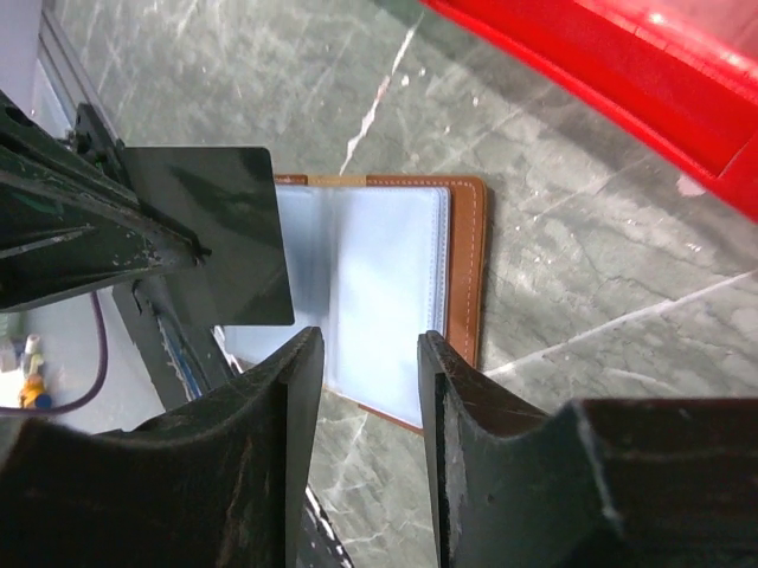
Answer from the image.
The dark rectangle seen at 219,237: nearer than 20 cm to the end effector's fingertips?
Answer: Yes
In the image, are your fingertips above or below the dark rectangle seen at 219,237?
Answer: Below
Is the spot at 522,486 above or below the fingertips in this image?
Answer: Below
